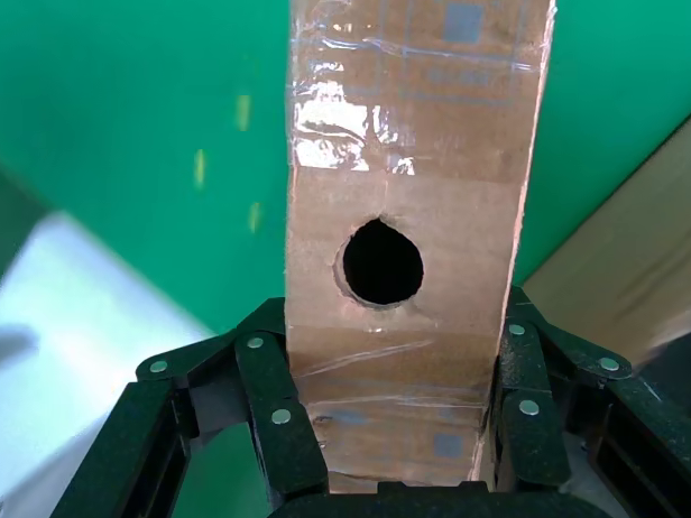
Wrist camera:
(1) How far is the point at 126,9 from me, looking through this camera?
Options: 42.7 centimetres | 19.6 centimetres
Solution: 42.7 centimetres
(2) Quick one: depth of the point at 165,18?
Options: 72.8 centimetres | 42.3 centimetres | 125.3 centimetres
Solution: 42.3 centimetres
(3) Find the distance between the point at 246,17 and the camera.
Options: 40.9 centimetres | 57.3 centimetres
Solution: 40.9 centimetres
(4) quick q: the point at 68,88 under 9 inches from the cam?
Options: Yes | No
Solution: No
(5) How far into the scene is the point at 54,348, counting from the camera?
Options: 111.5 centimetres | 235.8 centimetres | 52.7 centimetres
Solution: 52.7 centimetres
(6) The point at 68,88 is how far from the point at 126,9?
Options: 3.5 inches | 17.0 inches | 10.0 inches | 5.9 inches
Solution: 3.5 inches
